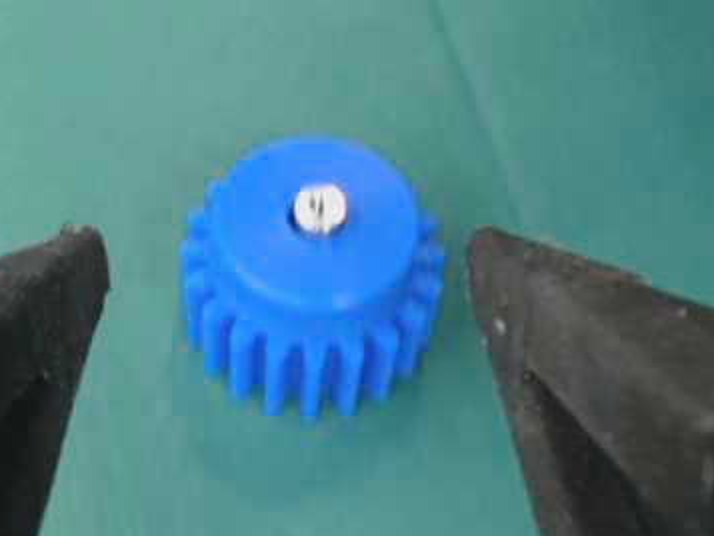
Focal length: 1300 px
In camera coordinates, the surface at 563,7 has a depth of 16 inches.
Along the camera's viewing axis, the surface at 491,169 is 15 inches out.
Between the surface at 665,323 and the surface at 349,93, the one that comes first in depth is the surface at 665,323.
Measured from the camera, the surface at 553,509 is 5 inches away.
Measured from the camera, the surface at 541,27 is 16 inches away.
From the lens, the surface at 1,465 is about 5 inches away.
